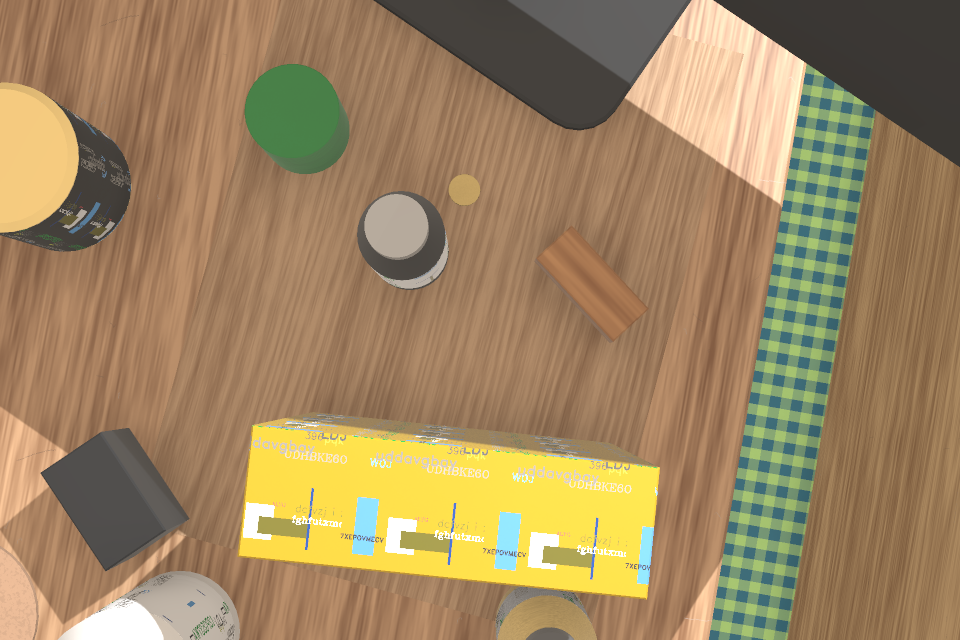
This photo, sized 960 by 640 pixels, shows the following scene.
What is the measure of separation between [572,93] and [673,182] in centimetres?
7.6

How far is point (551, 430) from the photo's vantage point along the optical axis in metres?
0.765

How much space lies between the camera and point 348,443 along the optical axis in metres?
0.556

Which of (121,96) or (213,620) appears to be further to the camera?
(121,96)

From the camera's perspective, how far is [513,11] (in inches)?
30.10

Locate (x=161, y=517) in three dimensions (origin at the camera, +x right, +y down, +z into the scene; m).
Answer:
(-0.167, 0.104, 0.711)

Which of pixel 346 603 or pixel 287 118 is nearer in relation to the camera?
pixel 287 118

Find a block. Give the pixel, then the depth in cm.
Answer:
(591, 284), 74.6 cm

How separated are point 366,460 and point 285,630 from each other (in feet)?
0.800

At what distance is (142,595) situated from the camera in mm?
675

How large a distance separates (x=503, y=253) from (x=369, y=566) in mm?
263

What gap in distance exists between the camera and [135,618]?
0.621 m

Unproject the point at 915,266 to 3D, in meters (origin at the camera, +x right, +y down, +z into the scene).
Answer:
(0.447, -0.055, 1.392)

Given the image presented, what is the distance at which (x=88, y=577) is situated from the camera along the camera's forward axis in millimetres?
761

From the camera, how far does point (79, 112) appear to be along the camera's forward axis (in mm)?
772

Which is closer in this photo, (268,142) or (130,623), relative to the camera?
(130,623)

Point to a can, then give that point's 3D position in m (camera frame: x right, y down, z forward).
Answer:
(57, 174), at (-0.206, -0.071, 0.660)

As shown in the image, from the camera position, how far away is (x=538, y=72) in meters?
0.763

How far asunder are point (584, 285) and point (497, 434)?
97 millimetres
